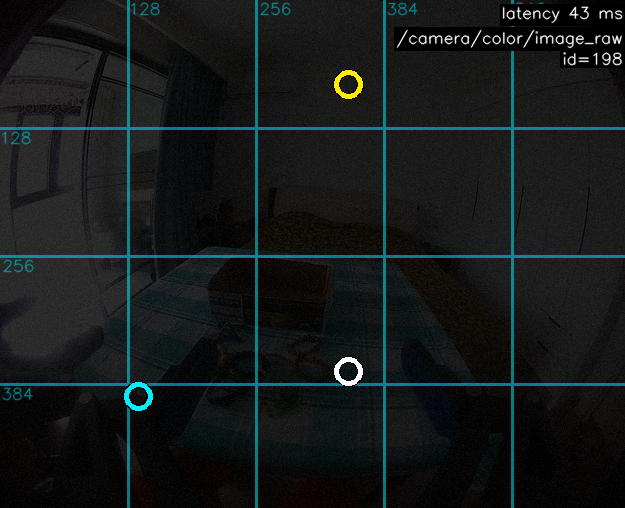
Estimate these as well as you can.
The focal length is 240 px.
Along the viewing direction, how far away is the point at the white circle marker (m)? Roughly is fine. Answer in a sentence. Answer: The distance from the camera to the point at the white circle marker is 0.4 metres.
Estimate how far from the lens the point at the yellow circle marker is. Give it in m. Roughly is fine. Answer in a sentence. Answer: The point at the yellow circle marker has a depth from the camera of 2.2 metres.
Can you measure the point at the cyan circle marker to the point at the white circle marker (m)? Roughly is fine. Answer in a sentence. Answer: The actual distance between the point at the cyan circle marker and the point at the white circle marker is close to 0.4 metres.
